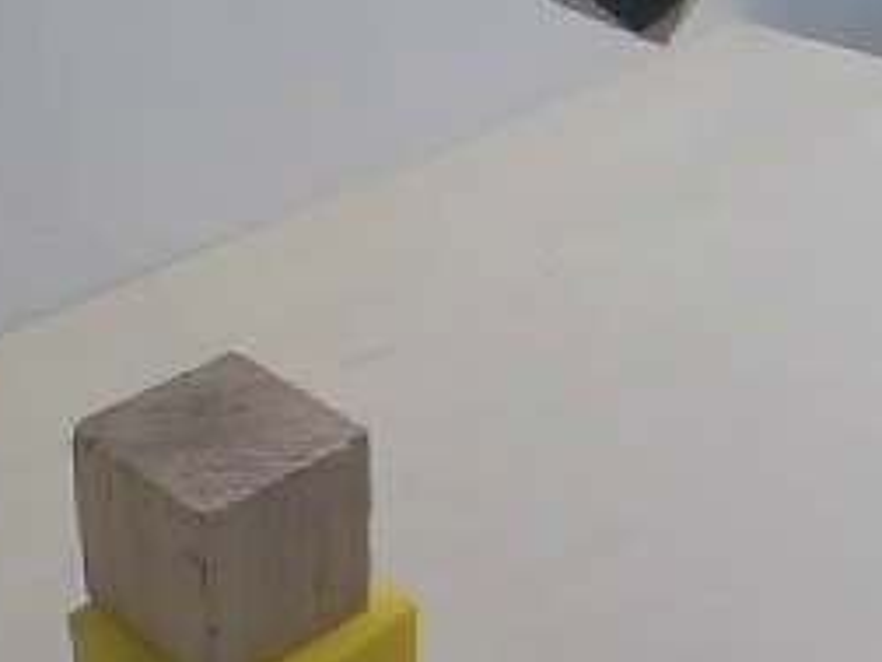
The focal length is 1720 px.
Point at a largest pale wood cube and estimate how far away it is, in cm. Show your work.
Position in the image: (222, 481)
Opposite edges: (167, 384), (293, 650)
Apparent size = √((293 − 167)² + (650 − 384)²) = 294 px
Real size ≈ 6.7 cm
Depth = focal length × real size ÷ apparent size = 1720 × 6.7 ÷ 294 = 39.2 cm
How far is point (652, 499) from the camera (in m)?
0.679
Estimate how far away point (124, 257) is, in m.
0.858
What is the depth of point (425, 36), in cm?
93.5
